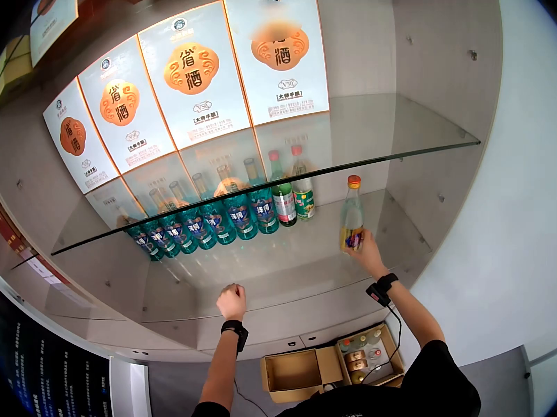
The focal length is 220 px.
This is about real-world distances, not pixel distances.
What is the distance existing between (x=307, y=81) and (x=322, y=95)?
45 millimetres

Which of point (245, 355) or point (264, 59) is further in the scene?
point (245, 355)

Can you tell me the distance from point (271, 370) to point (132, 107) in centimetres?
156.4

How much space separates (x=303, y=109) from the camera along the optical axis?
0.417m

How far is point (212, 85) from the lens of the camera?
0.350m

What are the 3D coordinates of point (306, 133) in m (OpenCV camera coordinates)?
(0.061, -0.168, 0.458)

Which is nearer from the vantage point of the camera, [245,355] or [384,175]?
[384,175]

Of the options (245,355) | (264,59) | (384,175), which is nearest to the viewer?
(264,59)

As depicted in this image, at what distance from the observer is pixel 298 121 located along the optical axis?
17.26 inches

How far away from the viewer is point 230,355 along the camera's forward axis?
0.371m

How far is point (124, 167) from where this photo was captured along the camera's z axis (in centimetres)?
41.7

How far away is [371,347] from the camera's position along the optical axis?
1072 mm

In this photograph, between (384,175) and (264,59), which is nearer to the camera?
(264,59)

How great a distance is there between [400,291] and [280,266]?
1.909 feet

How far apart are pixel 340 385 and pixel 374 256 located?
1.107 metres

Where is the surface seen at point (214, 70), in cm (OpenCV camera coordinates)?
(-12.4, -26.1, 33.0)

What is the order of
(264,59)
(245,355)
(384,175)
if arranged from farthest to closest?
(245,355) → (384,175) → (264,59)

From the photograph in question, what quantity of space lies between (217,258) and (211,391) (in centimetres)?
56.5

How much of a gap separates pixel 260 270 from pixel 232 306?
0.392 metres

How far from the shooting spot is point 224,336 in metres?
0.427

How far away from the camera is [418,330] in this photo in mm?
323

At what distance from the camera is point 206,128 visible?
407 mm

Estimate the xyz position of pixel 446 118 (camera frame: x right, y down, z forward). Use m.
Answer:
(0.412, -0.229, 0.374)
